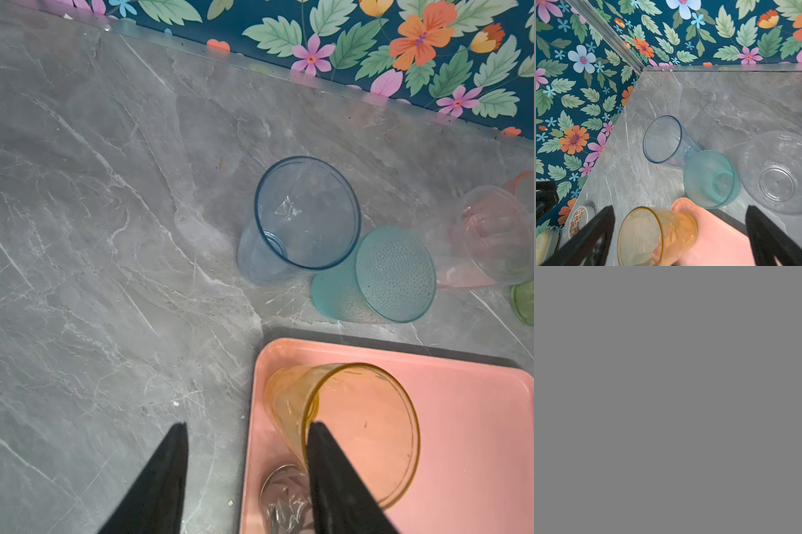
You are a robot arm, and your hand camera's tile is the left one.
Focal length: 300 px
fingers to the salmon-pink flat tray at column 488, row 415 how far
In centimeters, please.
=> 42.4
